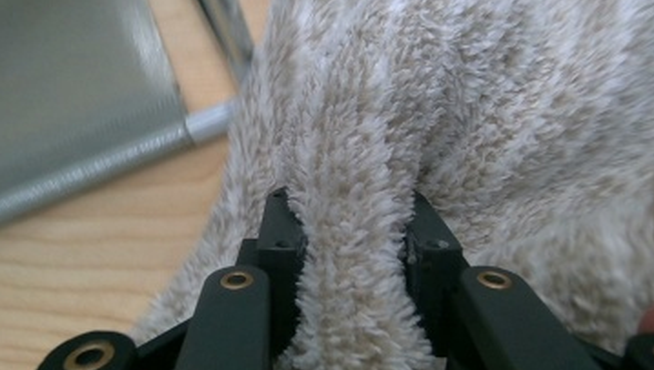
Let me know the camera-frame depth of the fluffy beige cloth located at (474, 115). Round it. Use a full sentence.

The range from the camera to the fluffy beige cloth located at (474, 115) is 10 centimetres.

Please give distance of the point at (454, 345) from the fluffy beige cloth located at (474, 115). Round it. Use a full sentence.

The distance of the point at (454, 345) from the fluffy beige cloth located at (474, 115) is about 6 centimetres.

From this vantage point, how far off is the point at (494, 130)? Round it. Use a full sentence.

The camera sees the point at (494, 130) at a depth of 10 centimetres.

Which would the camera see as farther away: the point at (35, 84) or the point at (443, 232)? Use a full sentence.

Checking the point at (35, 84) against the point at (443, 232), the farther from the camera turns out to be the point at (35, 84).

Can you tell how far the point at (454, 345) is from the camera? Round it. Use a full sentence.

Measured from the camera, the point at (454, 345) is 7 centimetres away.

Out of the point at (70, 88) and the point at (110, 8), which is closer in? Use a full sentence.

Looking at the point at (70, 88) and the point at (110, 8), what sits nearer the lens is the point at (70, 88).

